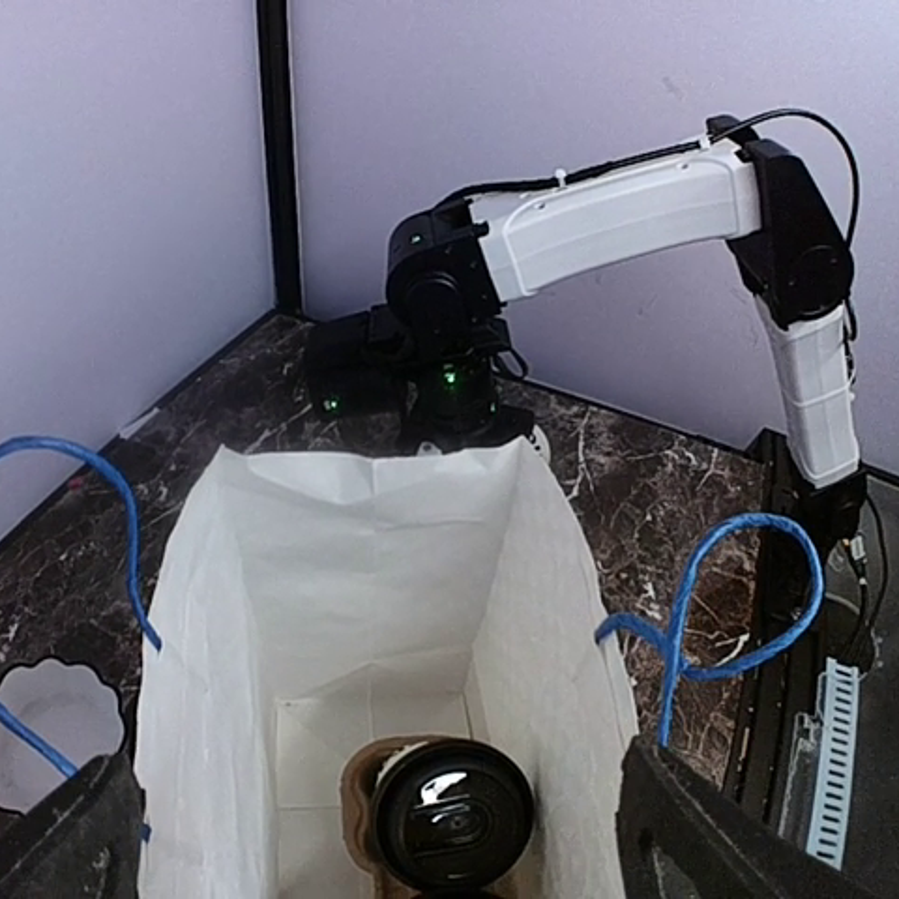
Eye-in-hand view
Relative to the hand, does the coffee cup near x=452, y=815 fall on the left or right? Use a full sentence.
To reach the coffee cup near x=452, y=815, the hand has to go right.
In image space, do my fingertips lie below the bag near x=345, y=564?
Yes.
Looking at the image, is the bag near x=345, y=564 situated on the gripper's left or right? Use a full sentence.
Measured against the claw, the bag near x=345, y=564 lies left.
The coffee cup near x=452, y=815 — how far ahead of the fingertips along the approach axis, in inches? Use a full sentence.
Along the tool axis, the coffee cup near x=452, y=815 sits beyond the tool tip by 5.0 inches.
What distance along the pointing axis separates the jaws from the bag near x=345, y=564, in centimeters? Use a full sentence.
The remaining forward travel before the fingers are even with the bag near x=345, y=564 is 23.8 centimeters.
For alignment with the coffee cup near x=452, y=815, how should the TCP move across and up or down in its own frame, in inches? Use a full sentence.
The alignment correction needed for the coffee cup near x=452, y=815 in gripper coordinates is 1.6 inches to the right and 7.8 inches down.
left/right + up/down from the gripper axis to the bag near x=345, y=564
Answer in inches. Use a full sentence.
The sideways and vertical offset from the gripper's axis to the bag near x=345, y=564 is 0.6 inches to the left and 4.5 inches down.
